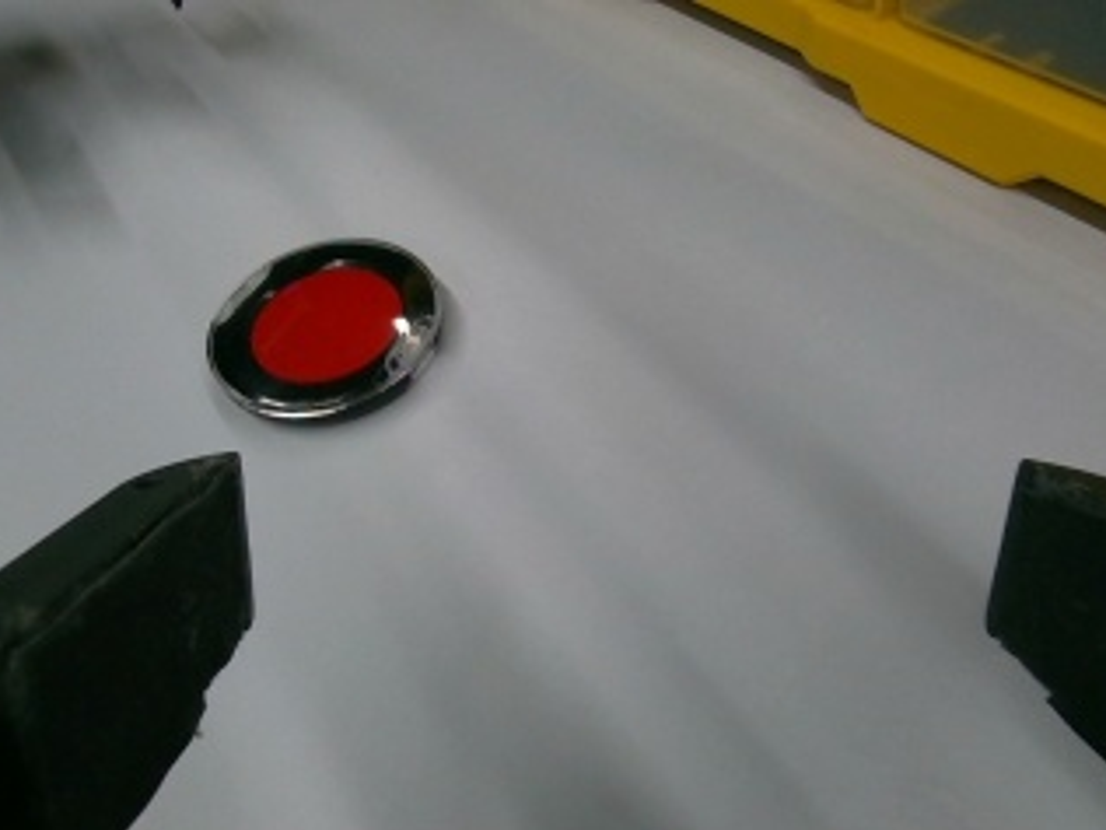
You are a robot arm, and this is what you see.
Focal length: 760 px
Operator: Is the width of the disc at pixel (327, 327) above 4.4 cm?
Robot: yes
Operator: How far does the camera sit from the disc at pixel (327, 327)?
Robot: 0.198 m
